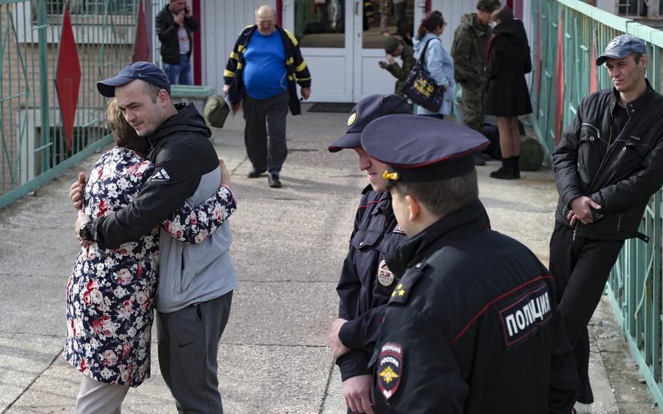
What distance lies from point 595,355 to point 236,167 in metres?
5.58

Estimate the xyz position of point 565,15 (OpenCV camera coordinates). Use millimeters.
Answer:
(2314, -1895, 9094)

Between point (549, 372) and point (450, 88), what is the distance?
7326 mm

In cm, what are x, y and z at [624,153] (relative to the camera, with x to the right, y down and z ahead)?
(138, -25, 431)

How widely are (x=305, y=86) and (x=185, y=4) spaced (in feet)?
12.6

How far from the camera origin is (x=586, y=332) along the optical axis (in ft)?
14.7

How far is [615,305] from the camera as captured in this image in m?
5.83

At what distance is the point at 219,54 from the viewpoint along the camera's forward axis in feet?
45.9

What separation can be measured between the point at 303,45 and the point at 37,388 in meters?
9.98

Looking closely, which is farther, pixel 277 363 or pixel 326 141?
pixel 326 141

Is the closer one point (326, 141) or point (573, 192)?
point (573, 192)

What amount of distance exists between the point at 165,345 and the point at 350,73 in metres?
10.8

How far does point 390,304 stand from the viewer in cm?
222

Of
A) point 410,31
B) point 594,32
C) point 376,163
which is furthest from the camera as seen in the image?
point 410,31

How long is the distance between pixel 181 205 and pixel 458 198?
149 cm

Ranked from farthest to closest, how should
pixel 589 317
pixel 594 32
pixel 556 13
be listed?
pixel 556 13 > pixel 594 32 > pixel 589 317

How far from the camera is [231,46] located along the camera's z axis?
14016 mm

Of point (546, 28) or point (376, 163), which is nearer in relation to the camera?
point (376, 163)

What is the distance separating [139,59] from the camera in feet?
39.1

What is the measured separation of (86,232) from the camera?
340cm

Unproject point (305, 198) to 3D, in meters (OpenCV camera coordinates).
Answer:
(-0.25, -0.08, 8.88)

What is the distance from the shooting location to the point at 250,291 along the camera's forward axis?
6312mm

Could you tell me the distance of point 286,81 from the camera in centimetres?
903
